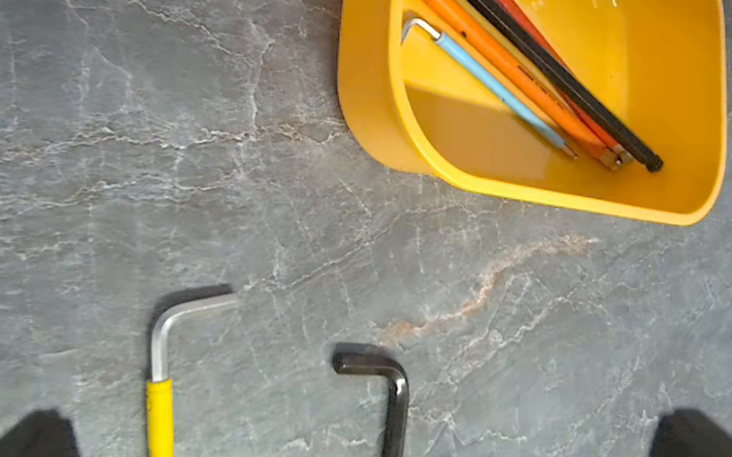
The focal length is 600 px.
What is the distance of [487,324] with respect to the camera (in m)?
0.343

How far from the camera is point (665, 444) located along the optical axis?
0.323ft

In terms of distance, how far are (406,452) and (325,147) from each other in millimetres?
143

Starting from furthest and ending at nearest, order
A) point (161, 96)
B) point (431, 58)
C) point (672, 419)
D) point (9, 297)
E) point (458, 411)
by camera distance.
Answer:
point (458, 411) → point (431, 58) → point (161, 96) → point (9, 297) → point (672, 419)

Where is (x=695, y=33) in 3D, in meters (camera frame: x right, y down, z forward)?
(0.198, -0.110, 0.352)

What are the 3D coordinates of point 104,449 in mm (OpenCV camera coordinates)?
(-97, 74, 240)

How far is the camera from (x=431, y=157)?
9.28 inches

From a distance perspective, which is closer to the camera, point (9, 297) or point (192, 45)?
point (9, 297)

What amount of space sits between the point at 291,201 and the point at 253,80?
5.4 cm

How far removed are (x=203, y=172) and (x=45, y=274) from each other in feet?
0.220

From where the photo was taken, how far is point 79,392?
23.3cm

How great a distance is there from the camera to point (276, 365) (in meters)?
0.276

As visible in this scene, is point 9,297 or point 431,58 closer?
point 9,297

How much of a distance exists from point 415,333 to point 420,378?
0.020 metres

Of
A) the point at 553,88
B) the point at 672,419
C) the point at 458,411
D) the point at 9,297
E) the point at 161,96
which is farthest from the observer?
the point at 553,88

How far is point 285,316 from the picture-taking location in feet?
0.908

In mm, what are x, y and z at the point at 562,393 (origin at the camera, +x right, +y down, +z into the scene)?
(114, 85, 378)

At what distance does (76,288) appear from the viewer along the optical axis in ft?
0.751

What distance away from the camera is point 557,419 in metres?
0.376

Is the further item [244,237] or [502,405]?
[502,405]

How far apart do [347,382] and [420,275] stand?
0.060 metres

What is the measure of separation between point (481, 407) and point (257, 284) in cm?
14.5

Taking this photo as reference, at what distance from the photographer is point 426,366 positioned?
0.321 metres
